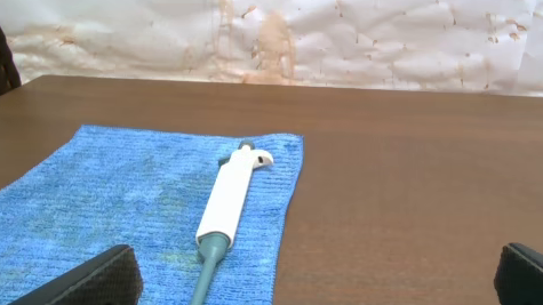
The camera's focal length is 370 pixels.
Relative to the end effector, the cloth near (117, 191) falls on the left.
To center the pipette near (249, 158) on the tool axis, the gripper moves 3.1 inches left and 5.0 inches down.
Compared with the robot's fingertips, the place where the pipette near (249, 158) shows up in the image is higher.
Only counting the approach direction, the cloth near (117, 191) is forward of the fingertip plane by 8.8 inches.
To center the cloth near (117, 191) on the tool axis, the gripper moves 8.3 inches left and 5.9 inches down.
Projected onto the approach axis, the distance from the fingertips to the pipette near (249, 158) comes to 10.3 inches.
